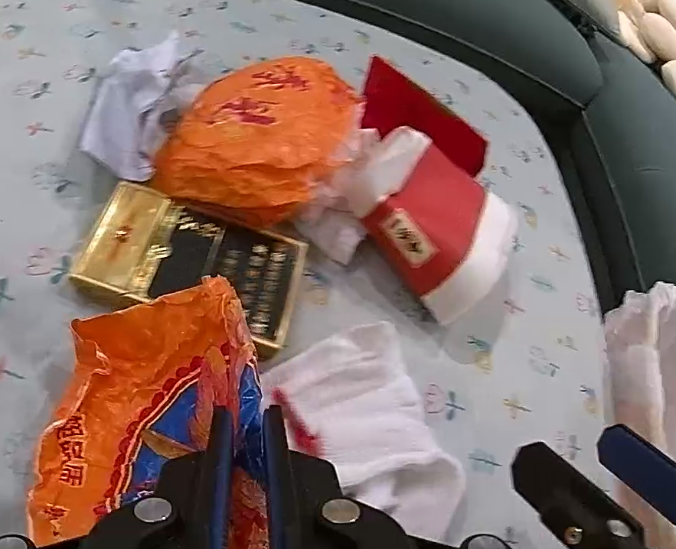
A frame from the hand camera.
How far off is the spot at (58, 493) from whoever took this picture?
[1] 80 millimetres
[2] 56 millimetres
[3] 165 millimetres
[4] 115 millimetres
4

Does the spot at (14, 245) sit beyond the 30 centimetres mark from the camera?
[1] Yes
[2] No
2

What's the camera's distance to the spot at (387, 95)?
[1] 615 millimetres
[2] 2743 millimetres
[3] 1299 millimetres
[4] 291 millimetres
4

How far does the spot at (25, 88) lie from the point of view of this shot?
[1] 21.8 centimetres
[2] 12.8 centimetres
1

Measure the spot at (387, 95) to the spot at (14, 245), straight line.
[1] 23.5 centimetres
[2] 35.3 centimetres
1

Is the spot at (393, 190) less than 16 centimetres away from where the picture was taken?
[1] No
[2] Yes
1

